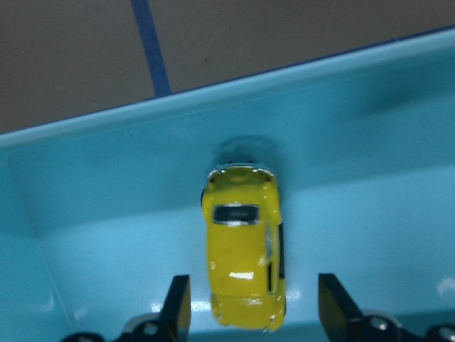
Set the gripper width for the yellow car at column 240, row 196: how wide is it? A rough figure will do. ~5 cm
